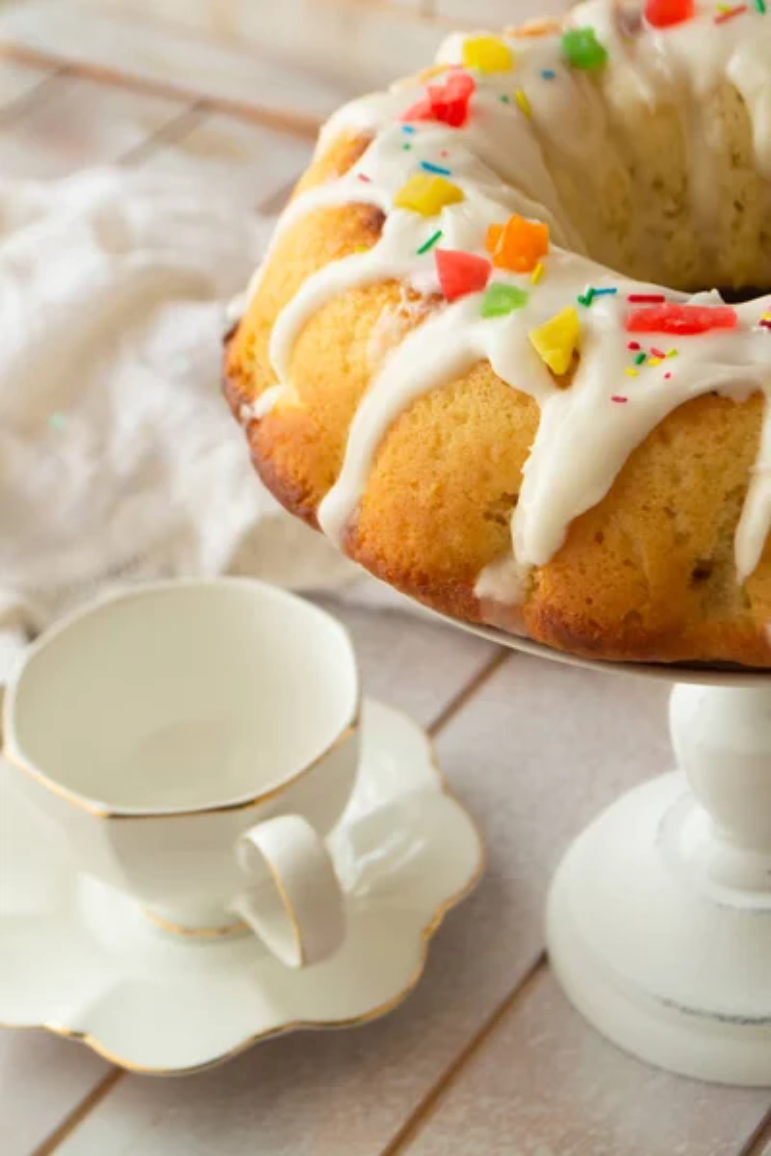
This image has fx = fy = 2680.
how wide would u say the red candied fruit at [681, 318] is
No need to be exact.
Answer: 7 millimetres
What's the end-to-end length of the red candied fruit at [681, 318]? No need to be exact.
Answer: 23 millimetres
